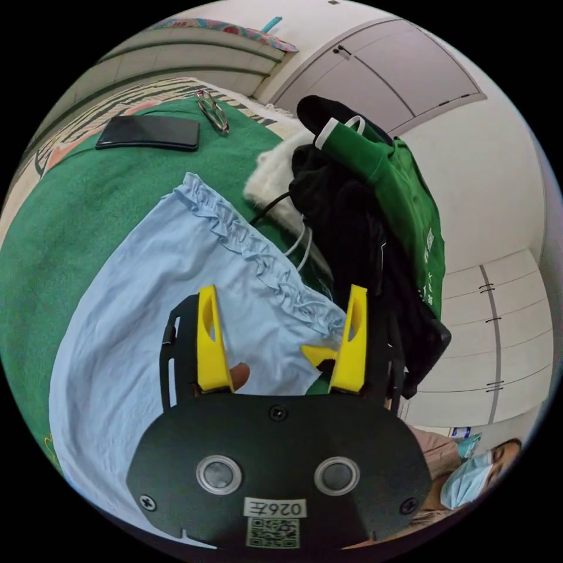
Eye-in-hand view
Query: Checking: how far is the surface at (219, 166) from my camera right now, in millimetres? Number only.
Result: 230
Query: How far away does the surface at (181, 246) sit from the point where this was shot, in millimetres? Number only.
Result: 177
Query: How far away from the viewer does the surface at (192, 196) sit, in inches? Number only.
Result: 7.4
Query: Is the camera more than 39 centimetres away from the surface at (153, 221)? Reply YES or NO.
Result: NO
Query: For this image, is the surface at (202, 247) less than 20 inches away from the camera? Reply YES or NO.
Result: YES
